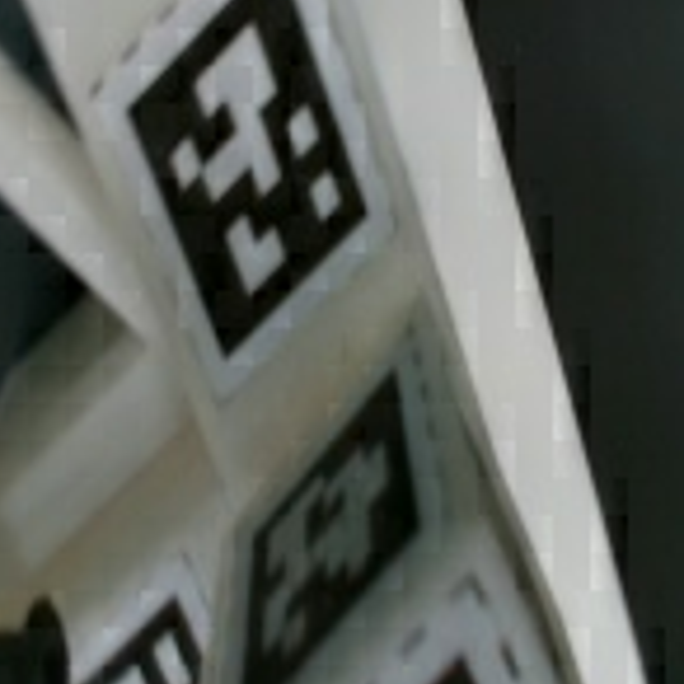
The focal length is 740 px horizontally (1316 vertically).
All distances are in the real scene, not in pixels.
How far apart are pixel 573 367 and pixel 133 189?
15.4cm

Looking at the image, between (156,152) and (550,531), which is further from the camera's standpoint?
(550,531)

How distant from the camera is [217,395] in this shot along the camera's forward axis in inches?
3.44

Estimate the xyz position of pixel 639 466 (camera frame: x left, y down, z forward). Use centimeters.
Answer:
(-8.6, 2.0, 21.6)

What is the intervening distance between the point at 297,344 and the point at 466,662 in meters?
0.035

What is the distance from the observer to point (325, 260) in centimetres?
8.5

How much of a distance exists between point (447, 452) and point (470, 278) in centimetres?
10.3

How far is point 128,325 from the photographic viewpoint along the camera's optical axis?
0.316 feet

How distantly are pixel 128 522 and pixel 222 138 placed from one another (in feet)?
0.106

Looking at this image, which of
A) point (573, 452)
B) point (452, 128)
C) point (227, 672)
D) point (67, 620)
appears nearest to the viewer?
point (227, 672)

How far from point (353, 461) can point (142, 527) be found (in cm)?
3.2

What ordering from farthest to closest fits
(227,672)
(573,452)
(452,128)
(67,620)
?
(573,452) > (452,128) > (67,620) > (227,672)

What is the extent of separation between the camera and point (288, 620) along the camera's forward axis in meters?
0.070

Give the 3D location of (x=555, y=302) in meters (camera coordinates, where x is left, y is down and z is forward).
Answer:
(-0.058, -0.006, 0.202)

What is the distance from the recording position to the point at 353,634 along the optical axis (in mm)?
62

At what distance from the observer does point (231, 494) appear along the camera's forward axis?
0.090 m

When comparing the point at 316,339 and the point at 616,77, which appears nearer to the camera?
the point at 316,339

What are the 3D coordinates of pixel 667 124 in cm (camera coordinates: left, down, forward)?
(-8.5, -3.2, 19.3)

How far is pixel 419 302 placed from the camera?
3.40 inches

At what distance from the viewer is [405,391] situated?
0.251ft

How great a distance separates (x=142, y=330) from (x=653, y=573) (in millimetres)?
181

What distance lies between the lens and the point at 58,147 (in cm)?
9.2
